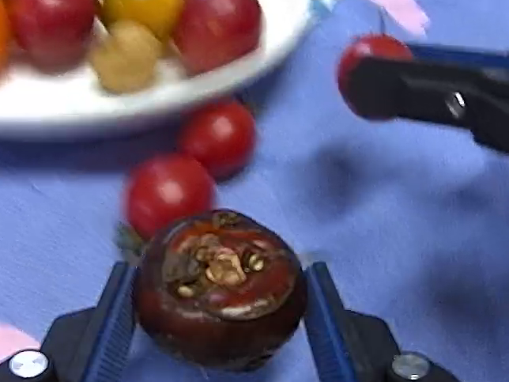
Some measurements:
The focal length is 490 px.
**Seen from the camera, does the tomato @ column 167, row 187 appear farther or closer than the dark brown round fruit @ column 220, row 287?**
farther

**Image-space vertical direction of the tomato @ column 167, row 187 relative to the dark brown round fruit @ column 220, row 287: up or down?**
up

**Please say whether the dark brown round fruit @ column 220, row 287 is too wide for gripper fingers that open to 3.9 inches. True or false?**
false

